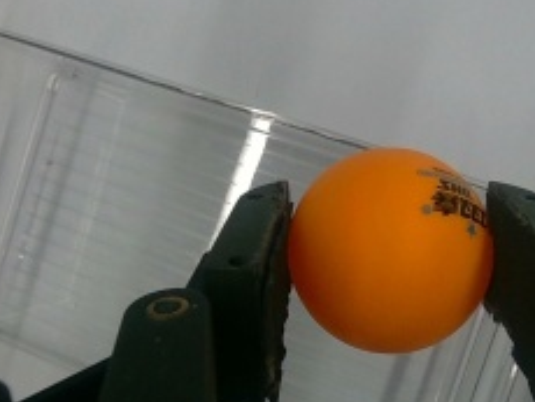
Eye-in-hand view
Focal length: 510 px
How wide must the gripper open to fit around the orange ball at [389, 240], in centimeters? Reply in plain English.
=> Somewhere near 3.4 cm.
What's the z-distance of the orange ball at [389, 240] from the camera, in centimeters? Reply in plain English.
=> I'd estimate 7.6 cm.
